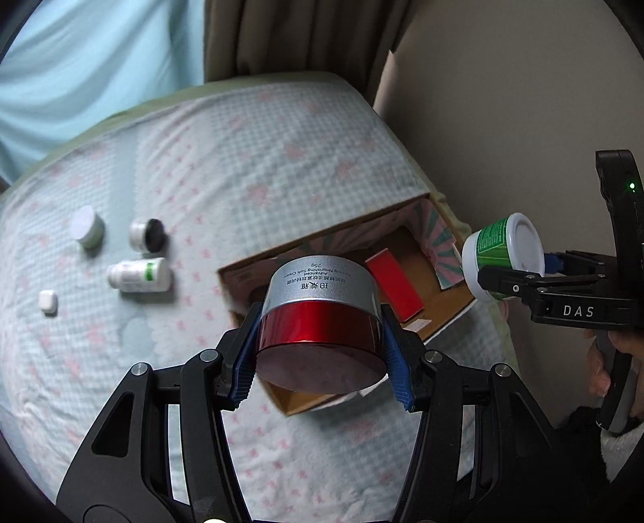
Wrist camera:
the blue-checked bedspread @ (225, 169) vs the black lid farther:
the blue-checked bedspread
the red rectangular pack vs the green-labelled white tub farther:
the red rectangular pack
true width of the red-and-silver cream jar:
0.049 metres
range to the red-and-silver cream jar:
0.087 metres
